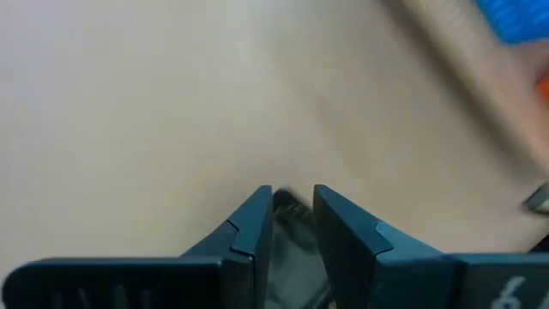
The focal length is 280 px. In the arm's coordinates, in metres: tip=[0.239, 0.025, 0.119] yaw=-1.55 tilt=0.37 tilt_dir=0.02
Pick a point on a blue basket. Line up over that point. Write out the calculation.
Blue basket: at (517, 17)
Going straight down, the gripper lands at: (285, 178)
Gap right in the picture ≈ 0.174 m
Gap up in the picture ≈ 0.125 m
Picture right, in the arm's axes = (cos(yaw), sin(yaw)) = (cos(-1.55), sin(-1.55)) = (0.021, -1.000)
Picture up, in the arm's axes = (-sin(yaw), cos(yaw)) = (1.000, 0.021)
Move = gap right × picture right + gap up × picture up = 0.174 × (0.021, -1.000) + 0.125 × (1.000, 0.021) = (0.129, -0.171) m
Target = tip + move = (0.239, 0.025) + (0.129, -0.171) = (0.368, -0.146) m
Length of the move = √(0.129² + (-0.171)²) = 0.214 m
Lined up to begin with (within 0.02 m)? 0.214 ≥ 0.02, so no
